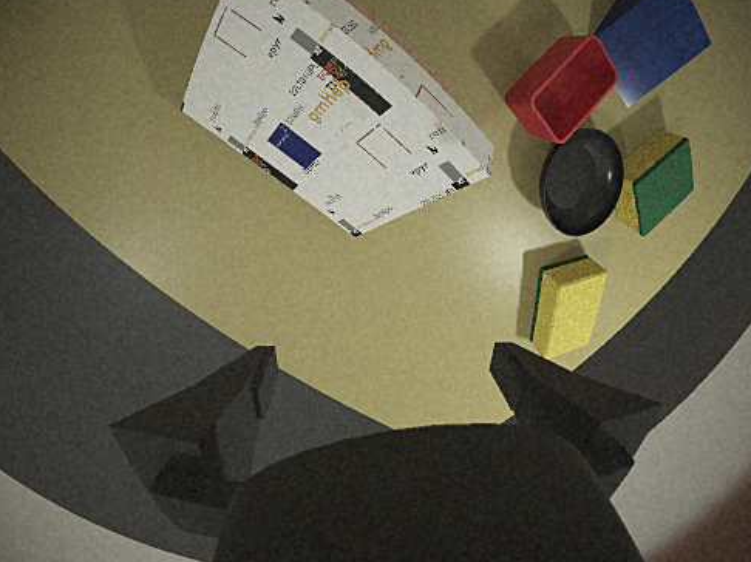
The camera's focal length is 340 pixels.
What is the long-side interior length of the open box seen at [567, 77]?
approximately 8.1 centimetres
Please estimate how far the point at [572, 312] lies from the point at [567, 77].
approximately 21.2 centimetres
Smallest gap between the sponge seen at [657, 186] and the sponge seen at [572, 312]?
approximately 5.2 centimetres
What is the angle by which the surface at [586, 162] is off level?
approximately 1 deg
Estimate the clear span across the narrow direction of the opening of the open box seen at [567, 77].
approximately 3.9 centimetres
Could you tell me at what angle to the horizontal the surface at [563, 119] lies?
approximately 89 deg
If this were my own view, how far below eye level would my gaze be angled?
approximately 57 deg
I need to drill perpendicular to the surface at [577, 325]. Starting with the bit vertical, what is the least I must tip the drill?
approximately 0 deg
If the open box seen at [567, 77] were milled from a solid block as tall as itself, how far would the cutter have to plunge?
approximately 3.2 centimetres
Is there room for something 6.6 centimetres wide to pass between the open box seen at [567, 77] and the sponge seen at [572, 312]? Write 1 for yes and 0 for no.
1
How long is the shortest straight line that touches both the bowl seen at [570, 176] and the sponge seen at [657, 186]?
approximately 0.5 centimetres
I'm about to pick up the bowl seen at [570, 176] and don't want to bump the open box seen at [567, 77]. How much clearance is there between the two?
approximately 0.5 centimetres
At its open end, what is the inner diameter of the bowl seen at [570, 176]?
approximately 9.1 centimetres
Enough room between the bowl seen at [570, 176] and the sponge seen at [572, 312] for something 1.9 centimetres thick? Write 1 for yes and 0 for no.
1
